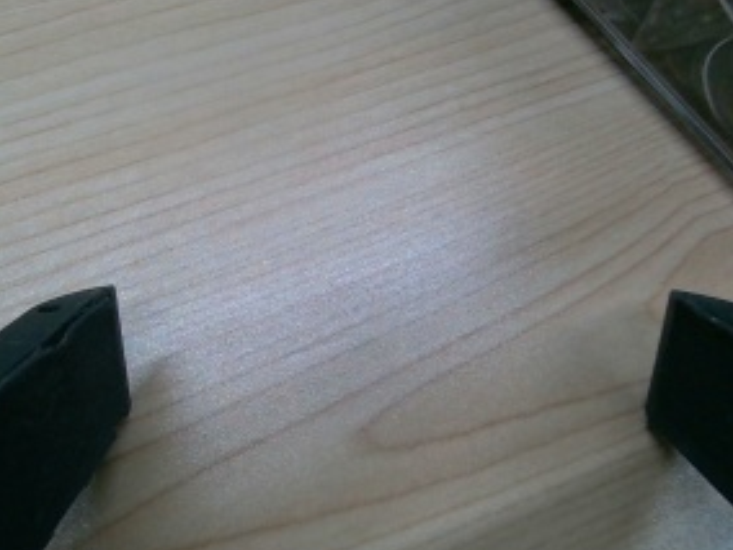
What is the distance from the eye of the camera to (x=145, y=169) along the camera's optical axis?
13.1 cm

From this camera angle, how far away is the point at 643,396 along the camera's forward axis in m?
0.115

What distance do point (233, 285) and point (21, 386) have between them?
0.194ft

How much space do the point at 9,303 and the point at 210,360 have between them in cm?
4.5

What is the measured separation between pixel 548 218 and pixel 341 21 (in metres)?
0.079

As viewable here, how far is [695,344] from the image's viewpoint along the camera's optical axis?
0.274 feet

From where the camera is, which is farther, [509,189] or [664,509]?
[509,189]

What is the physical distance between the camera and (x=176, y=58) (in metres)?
0.147

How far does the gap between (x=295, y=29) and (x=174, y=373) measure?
0.099 metres

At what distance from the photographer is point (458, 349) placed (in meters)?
0.117

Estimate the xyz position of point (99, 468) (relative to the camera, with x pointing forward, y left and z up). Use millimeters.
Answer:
(100, 49, -36)

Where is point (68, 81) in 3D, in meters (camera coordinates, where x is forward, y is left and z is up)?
(0.141, 0.077, 0.050)

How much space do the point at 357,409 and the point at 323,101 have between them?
7.9 centimetres

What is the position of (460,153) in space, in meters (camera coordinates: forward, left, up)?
(0.139, -0.023, 0.030)

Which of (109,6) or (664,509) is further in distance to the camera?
(109,6)

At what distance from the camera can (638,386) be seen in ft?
0.379

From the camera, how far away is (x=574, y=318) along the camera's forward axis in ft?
0.398

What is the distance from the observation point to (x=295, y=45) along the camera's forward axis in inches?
5.95

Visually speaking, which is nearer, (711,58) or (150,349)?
(150,349)

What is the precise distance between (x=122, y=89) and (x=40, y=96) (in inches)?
0.81

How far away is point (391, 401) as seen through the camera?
111 millimetres
